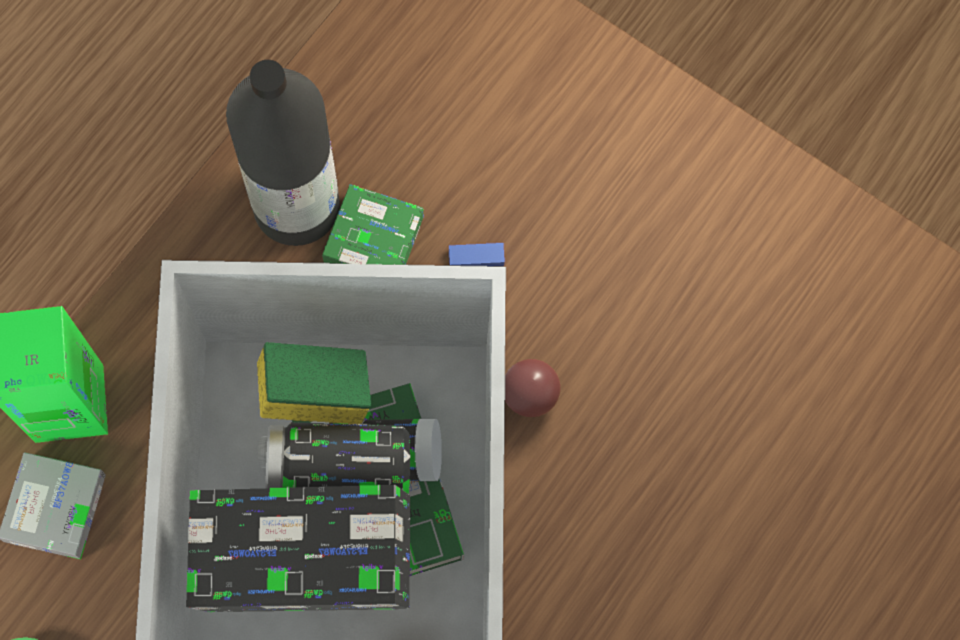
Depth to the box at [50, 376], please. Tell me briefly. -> It's roughly 1.52 m from the lens.
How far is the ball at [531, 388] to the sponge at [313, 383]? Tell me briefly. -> Close to 0.24 m.
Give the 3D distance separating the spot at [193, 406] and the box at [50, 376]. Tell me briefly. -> About 0.17 m.
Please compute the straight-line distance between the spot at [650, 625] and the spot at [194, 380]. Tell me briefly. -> approx 0.49 m
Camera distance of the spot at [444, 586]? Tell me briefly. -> About 1.66 m.
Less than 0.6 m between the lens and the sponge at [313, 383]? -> no
